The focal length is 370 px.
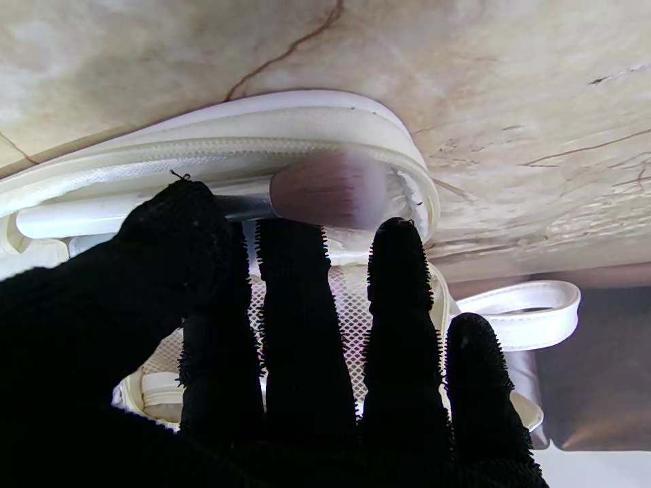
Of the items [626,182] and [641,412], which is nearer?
[626,182]

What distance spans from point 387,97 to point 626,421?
52.1cm

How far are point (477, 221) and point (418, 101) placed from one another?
0.433 feet

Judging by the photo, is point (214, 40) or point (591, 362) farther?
point (591, 362)

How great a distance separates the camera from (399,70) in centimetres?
8.4

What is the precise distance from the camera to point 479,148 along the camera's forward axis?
12.4 centimetres

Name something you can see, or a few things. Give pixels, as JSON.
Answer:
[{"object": "pink-bristled brush", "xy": [330, 190]}]

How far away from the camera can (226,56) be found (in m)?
0.077

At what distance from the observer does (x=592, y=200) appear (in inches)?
7.30

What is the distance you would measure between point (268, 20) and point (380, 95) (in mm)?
34

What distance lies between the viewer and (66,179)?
11.2 centimetres

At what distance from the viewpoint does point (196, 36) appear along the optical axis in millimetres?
71

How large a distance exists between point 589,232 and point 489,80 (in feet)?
0.739

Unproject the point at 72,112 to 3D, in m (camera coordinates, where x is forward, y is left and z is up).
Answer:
(0.092, 0.062, 0.032)

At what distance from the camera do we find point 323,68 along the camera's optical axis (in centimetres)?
8.2

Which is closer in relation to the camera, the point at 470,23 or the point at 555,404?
the point at 470,23

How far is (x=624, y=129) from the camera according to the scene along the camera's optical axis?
0.116 m

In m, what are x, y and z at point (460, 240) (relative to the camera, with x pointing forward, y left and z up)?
(0.256, -0.093, 0.002)
